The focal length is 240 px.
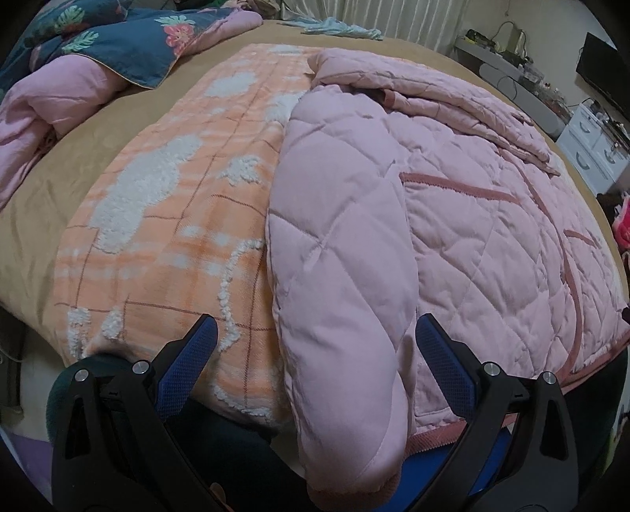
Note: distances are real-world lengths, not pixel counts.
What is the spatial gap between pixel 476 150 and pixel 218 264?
29.6 cm

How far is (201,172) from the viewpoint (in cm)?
18.8

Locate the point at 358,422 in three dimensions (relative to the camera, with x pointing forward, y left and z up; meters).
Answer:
(0.073, -0.017, -0.064)

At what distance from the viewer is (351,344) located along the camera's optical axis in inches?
3.49

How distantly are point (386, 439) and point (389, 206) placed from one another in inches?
4.71

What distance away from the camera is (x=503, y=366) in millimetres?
110

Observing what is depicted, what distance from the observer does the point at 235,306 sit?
13.0 cm

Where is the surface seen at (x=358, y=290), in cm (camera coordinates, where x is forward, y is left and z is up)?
(10.2, -1.9, -1.7)

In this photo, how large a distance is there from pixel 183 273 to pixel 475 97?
1.417 feet

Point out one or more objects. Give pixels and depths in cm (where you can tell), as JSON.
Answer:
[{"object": "pink quilted jacket", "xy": [465, 221], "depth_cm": 14.5}, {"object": "cluttered shelf", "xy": [508, 67]}, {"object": "orange-and-white checked blanket", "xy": [169, 221], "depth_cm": 15.5}, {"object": "tan bedsheet", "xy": [47, 197]}]

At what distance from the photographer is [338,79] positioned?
24.8 centimetres

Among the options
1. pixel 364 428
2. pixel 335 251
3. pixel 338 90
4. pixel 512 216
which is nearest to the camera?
pixel 364 428

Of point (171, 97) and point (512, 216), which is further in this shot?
point (171, 97)

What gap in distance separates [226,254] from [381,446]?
0.129 metres

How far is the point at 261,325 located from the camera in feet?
0.438

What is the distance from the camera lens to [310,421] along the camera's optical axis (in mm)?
78

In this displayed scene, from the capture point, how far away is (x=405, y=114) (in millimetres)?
254

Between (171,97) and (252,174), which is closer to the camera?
(252,174)
